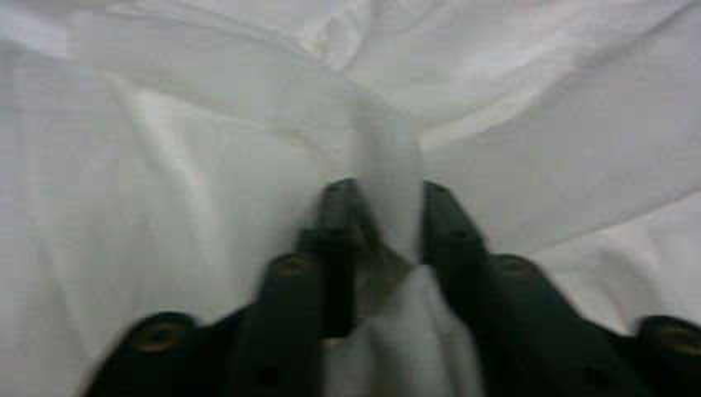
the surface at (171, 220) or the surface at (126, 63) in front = surface at (171, 220)
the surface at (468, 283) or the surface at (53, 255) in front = surface at (468, 283)
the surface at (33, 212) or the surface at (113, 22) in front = surface at (33, 212)
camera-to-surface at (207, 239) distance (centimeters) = 14.2
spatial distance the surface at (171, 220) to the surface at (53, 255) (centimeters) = 5.0
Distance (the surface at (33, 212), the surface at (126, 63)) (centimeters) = 9.1
